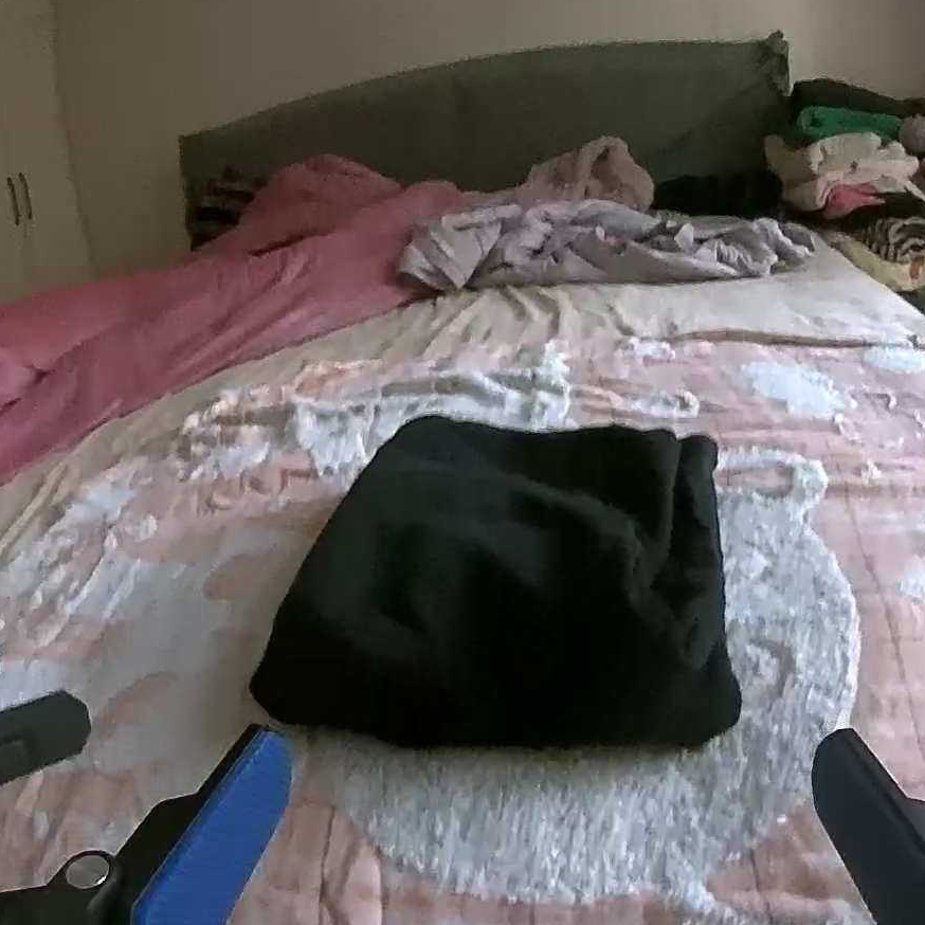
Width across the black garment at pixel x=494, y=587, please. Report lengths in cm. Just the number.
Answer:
18.9
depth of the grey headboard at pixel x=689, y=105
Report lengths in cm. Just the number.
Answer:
162.9
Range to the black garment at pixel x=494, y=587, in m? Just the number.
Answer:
0.256
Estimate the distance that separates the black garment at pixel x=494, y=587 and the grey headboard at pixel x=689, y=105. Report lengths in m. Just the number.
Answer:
2.014
